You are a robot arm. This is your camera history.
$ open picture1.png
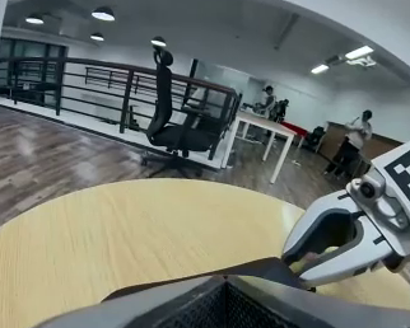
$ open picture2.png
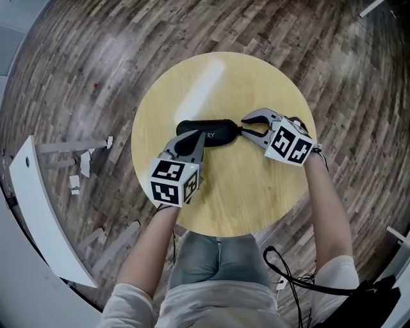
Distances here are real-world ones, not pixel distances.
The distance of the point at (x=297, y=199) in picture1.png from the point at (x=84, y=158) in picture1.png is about 2.51 meters.
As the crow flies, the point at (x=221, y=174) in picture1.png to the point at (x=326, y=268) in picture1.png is 2.21 meters.
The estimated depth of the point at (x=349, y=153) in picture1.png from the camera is 3.65 meters.
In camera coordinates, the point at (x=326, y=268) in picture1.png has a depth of 0.15 meters.
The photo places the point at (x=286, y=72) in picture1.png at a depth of 5.49 meters.
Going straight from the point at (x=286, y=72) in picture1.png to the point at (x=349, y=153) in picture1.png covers 3.29 meters.
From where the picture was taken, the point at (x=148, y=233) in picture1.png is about 0.22 meters away.
